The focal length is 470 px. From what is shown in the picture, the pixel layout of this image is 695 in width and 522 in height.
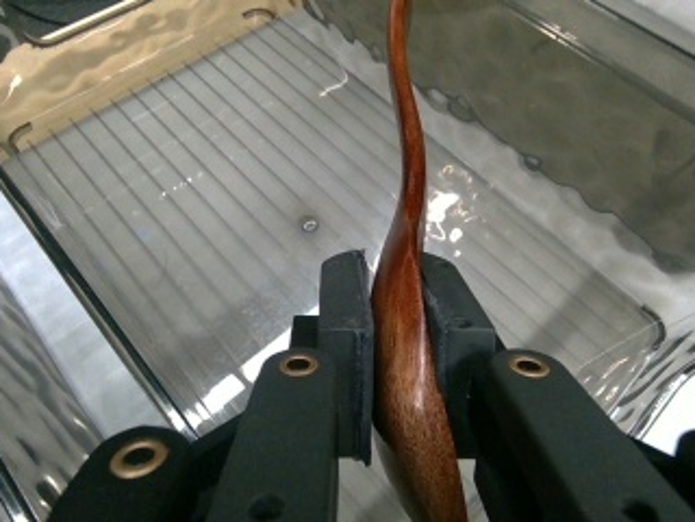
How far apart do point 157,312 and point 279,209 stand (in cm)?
6.3

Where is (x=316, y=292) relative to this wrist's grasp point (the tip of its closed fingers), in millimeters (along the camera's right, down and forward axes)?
(-21, 5, 69)

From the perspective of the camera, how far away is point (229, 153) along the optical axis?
212mm

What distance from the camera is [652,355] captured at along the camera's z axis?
6.94 inches

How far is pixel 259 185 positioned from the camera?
205 mm

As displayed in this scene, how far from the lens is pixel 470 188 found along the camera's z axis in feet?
0.68

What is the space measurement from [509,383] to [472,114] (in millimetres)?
157

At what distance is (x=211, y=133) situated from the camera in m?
0.22

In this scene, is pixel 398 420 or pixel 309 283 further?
pixel 309 283

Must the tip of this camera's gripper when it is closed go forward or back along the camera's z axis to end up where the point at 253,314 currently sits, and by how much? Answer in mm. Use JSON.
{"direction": "forward", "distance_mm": 64}

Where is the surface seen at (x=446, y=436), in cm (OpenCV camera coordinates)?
(1.6, 2.8, 7.6)

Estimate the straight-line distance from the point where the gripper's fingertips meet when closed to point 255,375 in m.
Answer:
0.07

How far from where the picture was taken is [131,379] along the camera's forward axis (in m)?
0.17

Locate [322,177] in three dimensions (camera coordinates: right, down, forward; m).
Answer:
(-0.011, -0.037, 0.208)

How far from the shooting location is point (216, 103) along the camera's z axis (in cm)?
22.6

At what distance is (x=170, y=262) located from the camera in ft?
0.61

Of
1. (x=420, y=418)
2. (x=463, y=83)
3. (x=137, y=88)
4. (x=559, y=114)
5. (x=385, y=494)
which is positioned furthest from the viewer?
(x=137, y=88)

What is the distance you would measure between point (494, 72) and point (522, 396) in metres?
0.15

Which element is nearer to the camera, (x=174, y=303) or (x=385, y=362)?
(x=385, y=362)

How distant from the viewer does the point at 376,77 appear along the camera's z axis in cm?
22.9

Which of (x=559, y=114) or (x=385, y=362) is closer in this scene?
(x=385, y=362)

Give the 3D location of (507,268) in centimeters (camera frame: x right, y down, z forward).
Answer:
(6.4, 0.3, 19.0)

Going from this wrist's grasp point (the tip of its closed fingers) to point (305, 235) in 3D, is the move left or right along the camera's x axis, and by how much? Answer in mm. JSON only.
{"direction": "left", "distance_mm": 26}

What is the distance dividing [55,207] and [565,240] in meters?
0.21

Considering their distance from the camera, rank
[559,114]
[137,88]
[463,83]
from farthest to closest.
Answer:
[137,88] > [463,83] > [559,114]

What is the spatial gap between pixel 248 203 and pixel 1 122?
11.1cm

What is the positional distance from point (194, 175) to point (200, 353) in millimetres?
81
